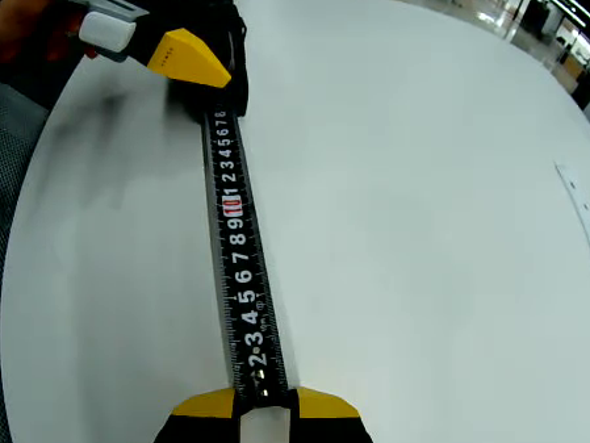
Width across the tape measure at [250, 324], please. Answer in inches.

0.9 inches

Depth to the tape measure at [250, 324], please. Answer in inches.

4.6 inches

